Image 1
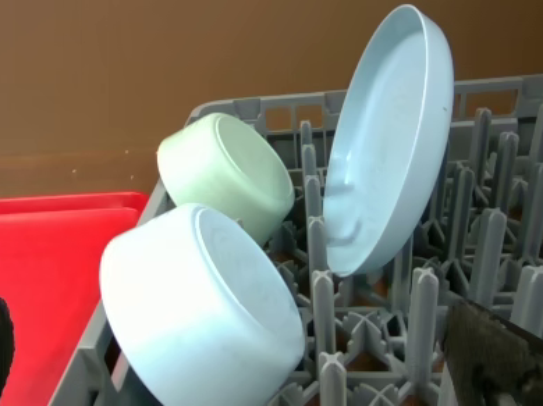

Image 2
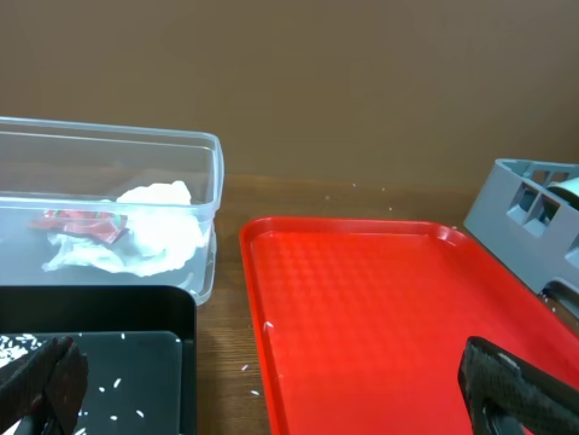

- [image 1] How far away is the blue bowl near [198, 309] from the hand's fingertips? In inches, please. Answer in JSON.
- {"estimate_in": 3.8}
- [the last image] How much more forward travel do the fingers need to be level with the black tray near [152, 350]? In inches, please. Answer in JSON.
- {"estimate_in": 6.1}
